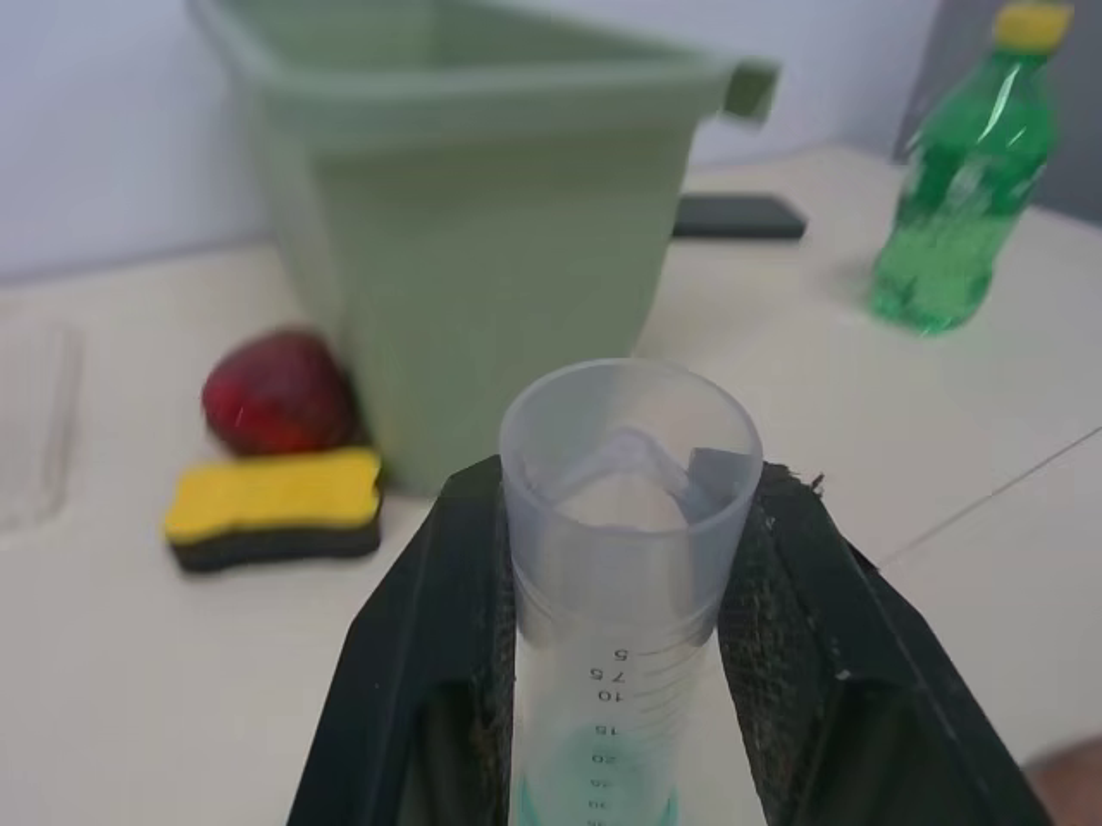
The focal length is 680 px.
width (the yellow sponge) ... 3.7 cm
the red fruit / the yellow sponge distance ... 4.4 cm
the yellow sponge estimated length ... 7.1 cm
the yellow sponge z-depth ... 23.1 cm
